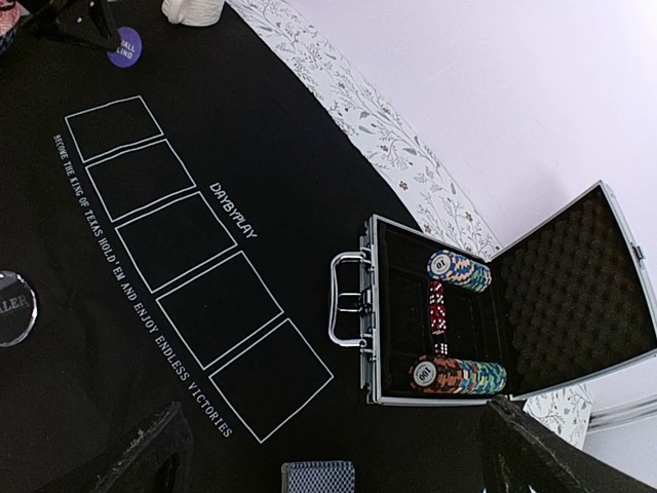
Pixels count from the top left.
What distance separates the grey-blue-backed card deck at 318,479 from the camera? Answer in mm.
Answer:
235 mm
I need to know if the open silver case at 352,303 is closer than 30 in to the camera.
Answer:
yes
